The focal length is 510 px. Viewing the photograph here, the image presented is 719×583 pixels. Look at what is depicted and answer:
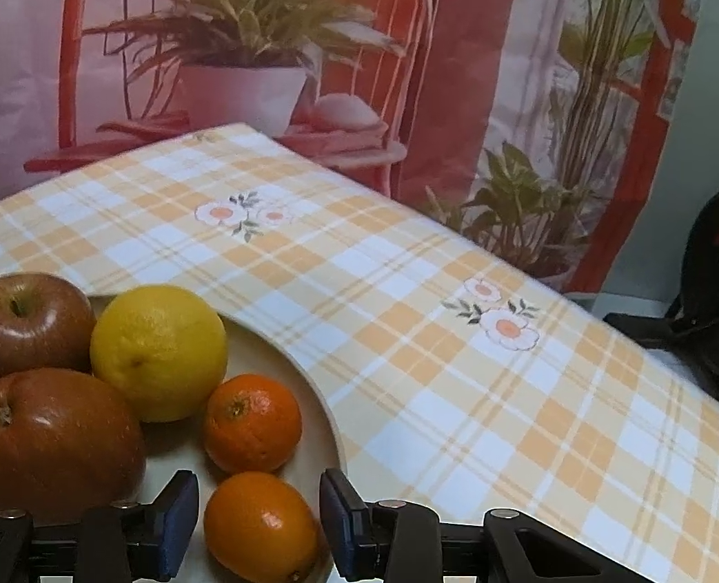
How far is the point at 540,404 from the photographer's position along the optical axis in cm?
26.7

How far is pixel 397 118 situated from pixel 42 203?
1.443ft

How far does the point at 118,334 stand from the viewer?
174 millimetres

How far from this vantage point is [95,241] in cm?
31.4

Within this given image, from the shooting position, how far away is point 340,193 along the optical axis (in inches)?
16.83

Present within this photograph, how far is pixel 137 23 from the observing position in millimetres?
454

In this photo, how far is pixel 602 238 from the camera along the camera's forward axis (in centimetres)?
87.2

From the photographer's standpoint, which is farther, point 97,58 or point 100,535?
point 97,58

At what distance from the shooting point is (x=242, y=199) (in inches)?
15.36

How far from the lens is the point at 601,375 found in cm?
30.0

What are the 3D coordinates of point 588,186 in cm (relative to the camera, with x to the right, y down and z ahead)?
(38.5, -18.1, 78.8)

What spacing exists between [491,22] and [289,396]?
23.17 inches

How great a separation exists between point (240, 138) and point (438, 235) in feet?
0.760

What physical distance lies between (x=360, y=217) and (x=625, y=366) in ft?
0.736

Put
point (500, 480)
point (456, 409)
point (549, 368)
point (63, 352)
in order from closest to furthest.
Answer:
point (63, 352)
point (500, 480)
point (456, 409)
point (549, 368)

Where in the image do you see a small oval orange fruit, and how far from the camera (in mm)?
(260, 527), 133 mm

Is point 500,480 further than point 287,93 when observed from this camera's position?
No

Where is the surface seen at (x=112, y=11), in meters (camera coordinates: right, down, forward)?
(-0.236, -0.305, 0.436)
